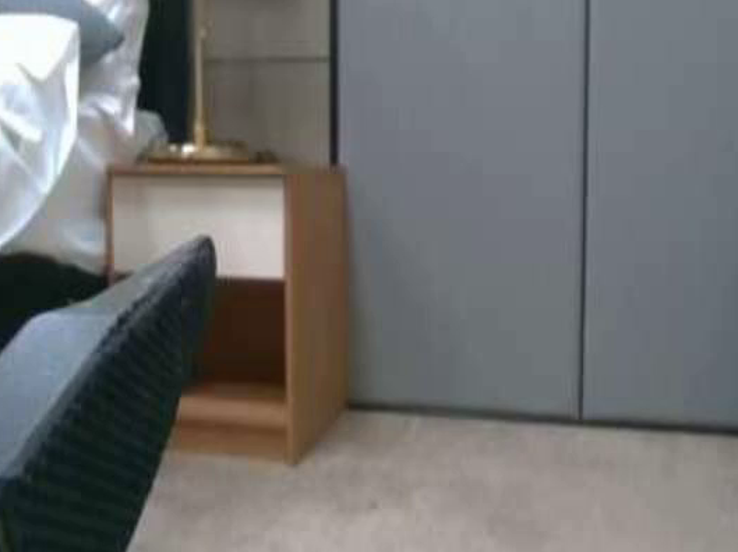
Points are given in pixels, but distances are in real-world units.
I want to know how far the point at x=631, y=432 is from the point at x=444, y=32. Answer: 0.8 metres
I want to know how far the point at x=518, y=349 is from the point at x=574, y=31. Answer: 0.5 metres
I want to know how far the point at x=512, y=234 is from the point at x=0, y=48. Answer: 1.0 metres
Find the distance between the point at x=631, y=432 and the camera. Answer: 1.4 metres
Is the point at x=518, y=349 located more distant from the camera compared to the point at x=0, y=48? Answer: Yep
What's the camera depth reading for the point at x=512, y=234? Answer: 1.5 metres
